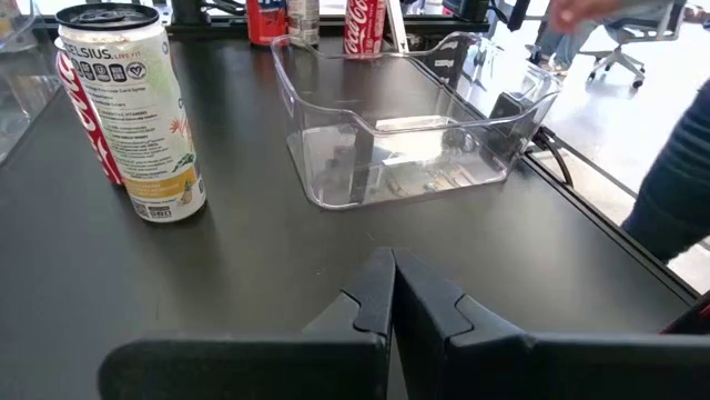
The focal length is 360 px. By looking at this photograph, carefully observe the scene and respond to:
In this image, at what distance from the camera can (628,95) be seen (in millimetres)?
2563

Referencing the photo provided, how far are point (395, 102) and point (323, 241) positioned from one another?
0.284 metres

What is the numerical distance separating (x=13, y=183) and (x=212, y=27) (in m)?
0.430

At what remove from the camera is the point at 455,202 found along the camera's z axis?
35.8 centimetres

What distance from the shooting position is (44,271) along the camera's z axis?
259mm

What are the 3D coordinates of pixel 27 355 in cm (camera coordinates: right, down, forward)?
(-20.2, 9.2, 21.7)

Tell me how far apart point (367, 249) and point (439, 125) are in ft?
0.396

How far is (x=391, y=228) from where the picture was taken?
32.3 cm

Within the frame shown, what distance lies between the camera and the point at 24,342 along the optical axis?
0.222m

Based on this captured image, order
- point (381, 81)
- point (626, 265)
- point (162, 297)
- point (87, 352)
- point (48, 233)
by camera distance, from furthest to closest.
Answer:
point (381, 81) → point (626, 265) → point (48, 233) → point (162, 297) → point (87, 352)

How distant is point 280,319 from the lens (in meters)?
0.249

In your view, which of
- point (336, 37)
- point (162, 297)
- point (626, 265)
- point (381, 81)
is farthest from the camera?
point (336, 37)

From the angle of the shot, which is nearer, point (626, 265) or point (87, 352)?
point (87, 352)

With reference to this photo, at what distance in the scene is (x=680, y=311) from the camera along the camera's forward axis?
28.6 centimetres

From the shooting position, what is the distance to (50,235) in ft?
0.930

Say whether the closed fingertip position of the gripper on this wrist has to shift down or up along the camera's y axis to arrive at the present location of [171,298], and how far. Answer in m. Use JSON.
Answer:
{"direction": "down", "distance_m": 0.048}

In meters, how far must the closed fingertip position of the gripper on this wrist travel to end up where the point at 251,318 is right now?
0.173

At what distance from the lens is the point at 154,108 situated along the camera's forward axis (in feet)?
0.782

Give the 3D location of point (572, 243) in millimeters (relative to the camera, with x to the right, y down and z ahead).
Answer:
(199, 38, 331)

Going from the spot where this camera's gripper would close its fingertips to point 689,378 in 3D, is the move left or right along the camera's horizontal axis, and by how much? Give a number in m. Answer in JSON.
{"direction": "right", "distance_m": 0.022}

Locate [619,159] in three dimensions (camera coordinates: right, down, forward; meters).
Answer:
(1.417, -0.238, 1.930)

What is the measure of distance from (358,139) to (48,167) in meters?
0.303

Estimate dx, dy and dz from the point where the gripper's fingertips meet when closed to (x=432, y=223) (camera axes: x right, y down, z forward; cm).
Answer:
(5.8, 0.0, 22.4)

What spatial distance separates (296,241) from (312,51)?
0.424 m

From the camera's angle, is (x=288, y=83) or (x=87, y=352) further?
(x=288, y=83)

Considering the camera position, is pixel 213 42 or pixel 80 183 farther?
pixel 213 42
